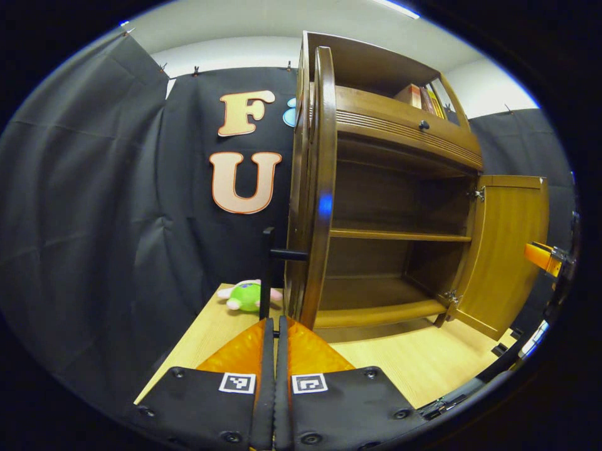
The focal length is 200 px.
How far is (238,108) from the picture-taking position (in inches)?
29.26

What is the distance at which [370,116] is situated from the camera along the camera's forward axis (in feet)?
1.12

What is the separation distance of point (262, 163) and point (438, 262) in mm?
768

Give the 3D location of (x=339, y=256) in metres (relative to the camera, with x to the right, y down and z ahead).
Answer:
(0.136, 0.121, 0.680)

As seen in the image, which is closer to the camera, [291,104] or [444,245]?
[444,245]

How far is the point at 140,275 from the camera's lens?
1.982 ft

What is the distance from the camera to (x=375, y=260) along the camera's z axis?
69.6 cm

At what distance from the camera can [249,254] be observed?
83.9 cm

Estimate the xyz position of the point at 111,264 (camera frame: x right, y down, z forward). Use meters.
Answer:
(-0.670, 0.161, 0.466)

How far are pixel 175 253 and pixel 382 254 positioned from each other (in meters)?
0.88

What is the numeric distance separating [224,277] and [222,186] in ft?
1.57

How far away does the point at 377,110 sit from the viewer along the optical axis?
34.0 cm

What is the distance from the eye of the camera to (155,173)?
0.70m

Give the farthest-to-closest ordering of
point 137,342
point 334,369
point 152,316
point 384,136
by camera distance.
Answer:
1. point 152,316
2. point 137,342
3. point 384,136
4. point 334,369

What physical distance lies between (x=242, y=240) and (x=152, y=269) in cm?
44.0

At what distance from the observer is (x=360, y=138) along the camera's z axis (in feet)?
1.23

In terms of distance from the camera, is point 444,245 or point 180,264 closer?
point 444,245
